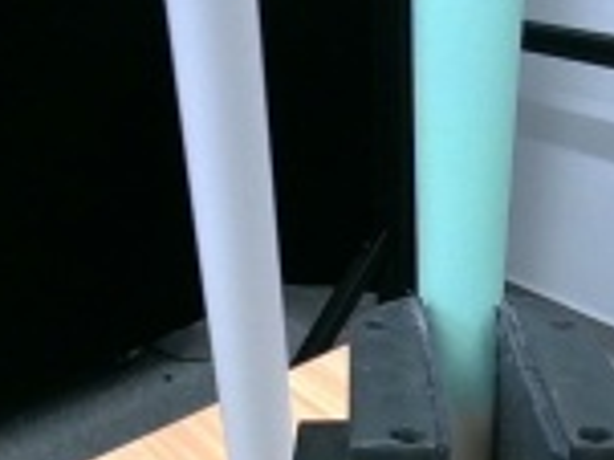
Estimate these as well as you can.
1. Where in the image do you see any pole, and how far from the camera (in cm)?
[217, 136], 20 centimetres
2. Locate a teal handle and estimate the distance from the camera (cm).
[469, 75], 9 centimetres
